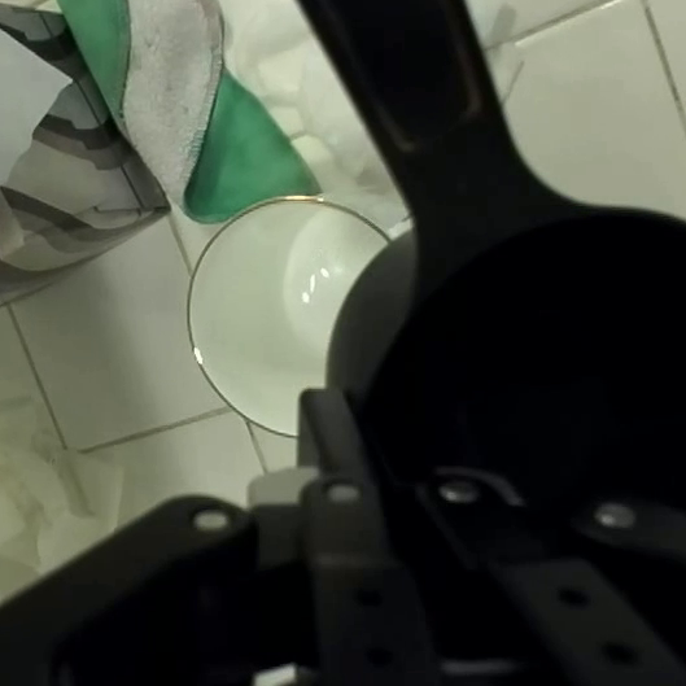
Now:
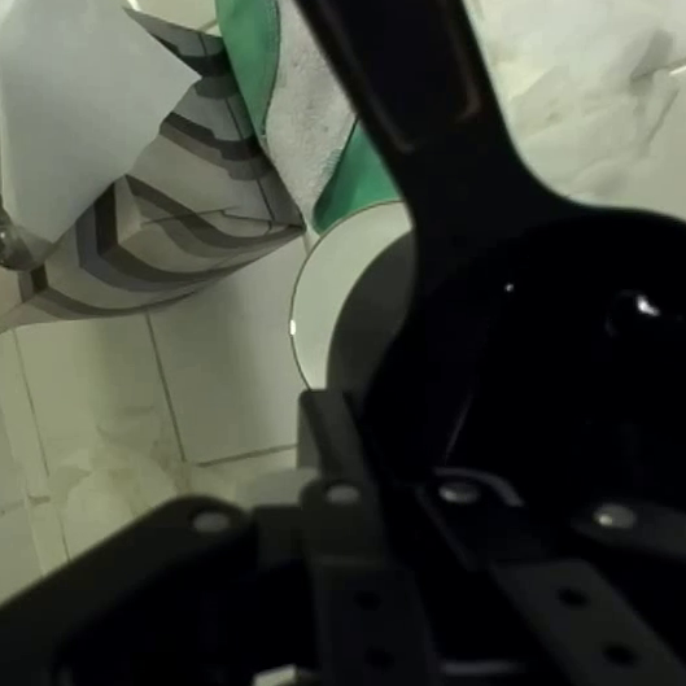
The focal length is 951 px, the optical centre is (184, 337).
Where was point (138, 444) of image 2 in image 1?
[15, 438]
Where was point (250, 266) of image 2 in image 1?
[115, 249]
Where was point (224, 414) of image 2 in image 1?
[103, 398]
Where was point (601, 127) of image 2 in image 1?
hidden
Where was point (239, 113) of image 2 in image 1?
[93, 97]
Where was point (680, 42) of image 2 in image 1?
[522, 15]
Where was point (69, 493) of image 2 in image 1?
out of view
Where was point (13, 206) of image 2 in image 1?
out of view
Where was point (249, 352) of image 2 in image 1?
[123, 334]
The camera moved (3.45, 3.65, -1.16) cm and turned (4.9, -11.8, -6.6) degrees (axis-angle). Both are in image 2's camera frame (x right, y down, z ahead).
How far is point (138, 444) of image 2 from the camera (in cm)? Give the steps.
In image 1: (15, 438)
Lens distortion: small
Without the rotation = (15, 438) rotated by (-4.9, 11.8, 6.6) degrees = (196, 510)
Shift in y = 510 − 444 = 66 px
Pixels from centre = 510 − 337 = 173 px
Depth = (focal length × move down − pixels from centre × move ahead) / shift = (951 × 3.65 − 173 × (-1.16)) / 66 = (3471.15 − (-200.68)) / 66 = 3671.83 / 66 = 55.6 cm
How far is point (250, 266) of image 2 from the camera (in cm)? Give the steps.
In image 1: (115, 249)
Lens distortion: small
Without the rotation = (115, 249) rotated by (-4.9, 11.8, 6.6) degrees = (317, 334)
Shift in y = 334 − 266 = 68 px
Pixels from centre = 334 − 337 = -3 px
Depth = (focal length × move down − pixels from centre × move ahead) / shift = (951 × 3.65 − (-3) × (-1.16)) / 68 = (3471.15 − 3.48) / 68 = 3467.67 / 68 = 51.0 cm
